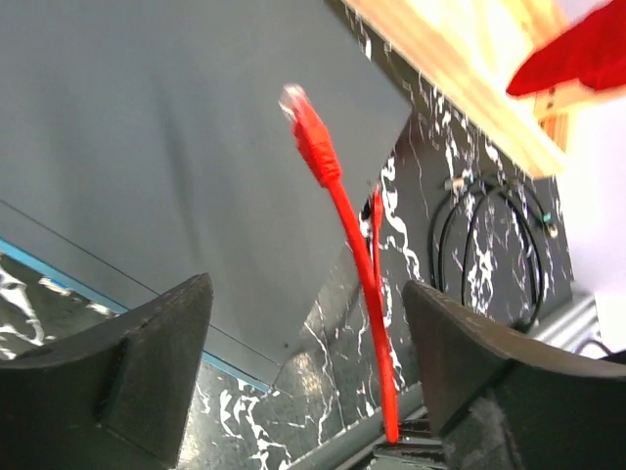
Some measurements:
Q: So how far away from us is pixel x=475, y=410 in this picture? Answer in m.
A: 0.083 meters
Q: What distance is pixel x=71, y=218 from the camera at? Answer in m.
A: 0.208 meters
Q: Tell me how far it is between pixel x=557, y=188 and pixel x=8, y=332. Answer in m.
A: 0.726 meters
Q: Looking at this photo, is pixel x=557, y=188 farther from the camera than pixel x=207, y=430? True or false?
A: true
Q: closer to camera: pixel x=121, y=309 or pixel x=245, y=367?
A: pixel x=121, y=309
